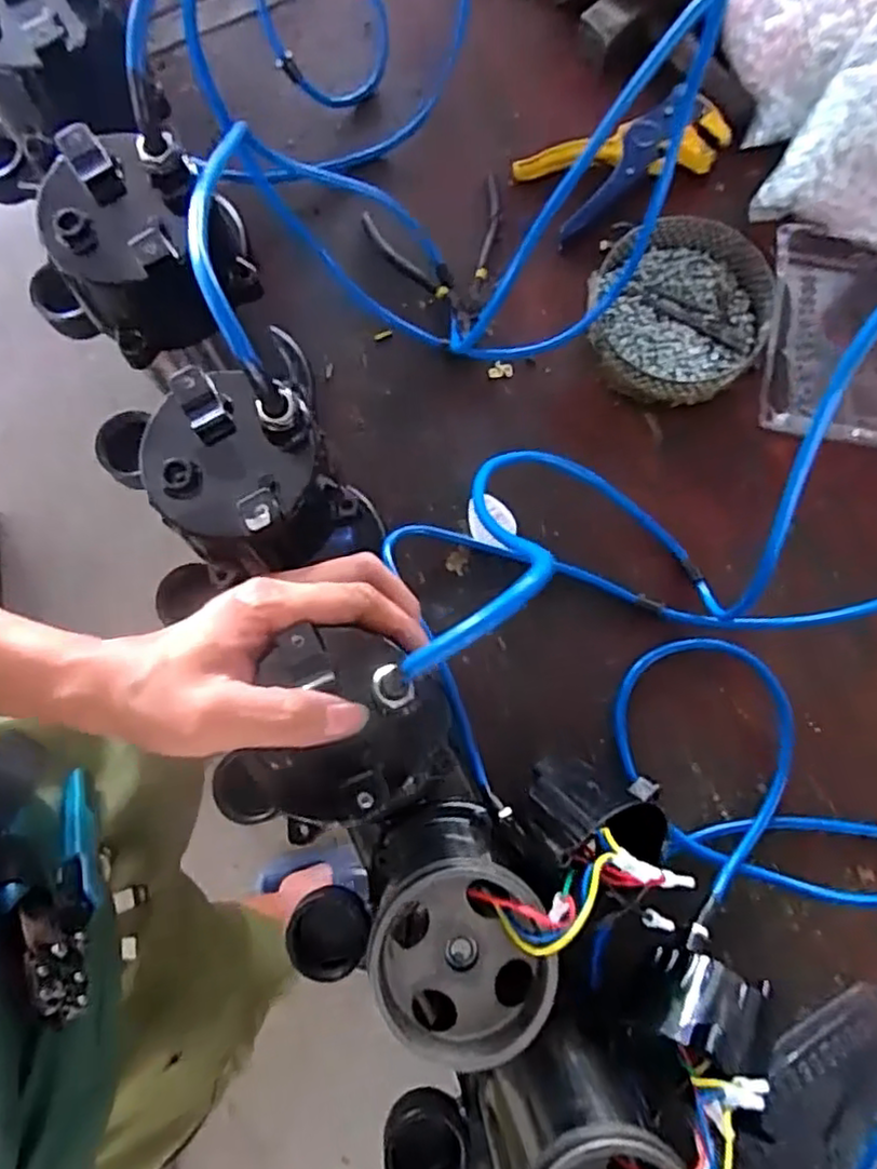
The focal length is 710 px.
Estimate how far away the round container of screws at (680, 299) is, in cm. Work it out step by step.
Edges: (682, 215), (682, 405)
Real span across the line of sight ≈ 15.3 cm
Span in pixels = 405 - 215 = 190 px
Depth = focal length × real span / span in pixels = 710 × 15.3 / 190 = 57.2 cm
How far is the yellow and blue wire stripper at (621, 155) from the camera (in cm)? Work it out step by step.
Edges: (523, 183), (700, 95)
Real span across the line of sight ≈ 16.6 cm
Span in pixels = √((700 - 523)² + (183 - 95)²) = 198 px
Depth = focal length × real span / span in pixels = 710 × 16.6 / 198 = 59.5 cm
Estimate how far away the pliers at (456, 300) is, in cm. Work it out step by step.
Edges: (363, 212), (470, 326)
Real span across the line of sight ≈ 13.0 cm
Span in pixels = √((470 - 363)² + (326 - 212)²) = 156 px
Depth = focal length × real span / span in pixels = 710 × 13.0 / 156 = 59.2 cm
